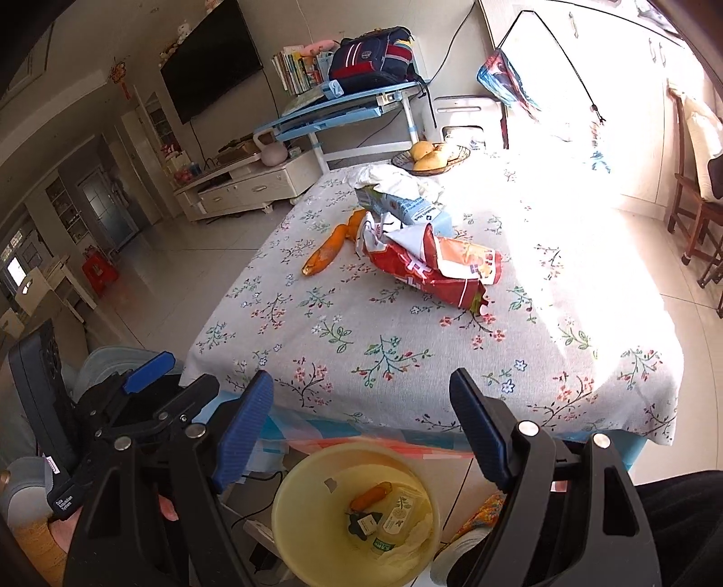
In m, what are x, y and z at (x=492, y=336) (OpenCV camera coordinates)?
(0.095, 0.024, 0.184)

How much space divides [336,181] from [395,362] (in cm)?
43.1

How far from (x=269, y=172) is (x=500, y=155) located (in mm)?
1380

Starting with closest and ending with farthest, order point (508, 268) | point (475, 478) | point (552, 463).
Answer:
1. point (552, 463)
2. point (508, 268)
3. point (475, 478)

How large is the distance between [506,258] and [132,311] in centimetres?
222.8

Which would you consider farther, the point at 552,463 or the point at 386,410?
the point at 386,410

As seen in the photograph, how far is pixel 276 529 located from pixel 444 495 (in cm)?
33.3

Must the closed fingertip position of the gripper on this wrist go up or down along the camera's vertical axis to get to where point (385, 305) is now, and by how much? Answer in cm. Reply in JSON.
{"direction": "up", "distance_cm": 3.4}

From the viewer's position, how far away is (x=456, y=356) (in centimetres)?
18.1

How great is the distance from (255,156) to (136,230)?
3.572 meters

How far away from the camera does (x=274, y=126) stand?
1100mm

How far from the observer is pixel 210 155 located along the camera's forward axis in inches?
78.87

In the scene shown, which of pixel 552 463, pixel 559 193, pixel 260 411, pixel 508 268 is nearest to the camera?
pixel 552 463

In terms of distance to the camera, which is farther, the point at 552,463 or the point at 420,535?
the point at 420,535

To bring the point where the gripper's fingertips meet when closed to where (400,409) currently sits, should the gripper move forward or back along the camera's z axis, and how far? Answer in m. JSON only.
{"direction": "forward", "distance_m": 0.056}

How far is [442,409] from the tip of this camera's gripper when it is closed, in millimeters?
77

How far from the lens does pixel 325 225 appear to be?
386 millimetres

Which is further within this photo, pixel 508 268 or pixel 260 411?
pixel 508 268

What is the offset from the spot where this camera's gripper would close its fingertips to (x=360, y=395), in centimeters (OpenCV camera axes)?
(-0.2, 3.0, 6.3)

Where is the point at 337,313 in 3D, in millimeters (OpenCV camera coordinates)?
(-21, 9, 249)

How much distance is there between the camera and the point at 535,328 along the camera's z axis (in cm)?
17.6

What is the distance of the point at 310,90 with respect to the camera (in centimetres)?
108.0

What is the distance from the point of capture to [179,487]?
0.149 ft

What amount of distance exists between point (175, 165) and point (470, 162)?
2842 mm

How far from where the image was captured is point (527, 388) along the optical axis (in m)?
0.148

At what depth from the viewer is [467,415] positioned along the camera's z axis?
0.089 meters

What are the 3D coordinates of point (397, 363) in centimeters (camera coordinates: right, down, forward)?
(2.6, 4.3, 19.3)
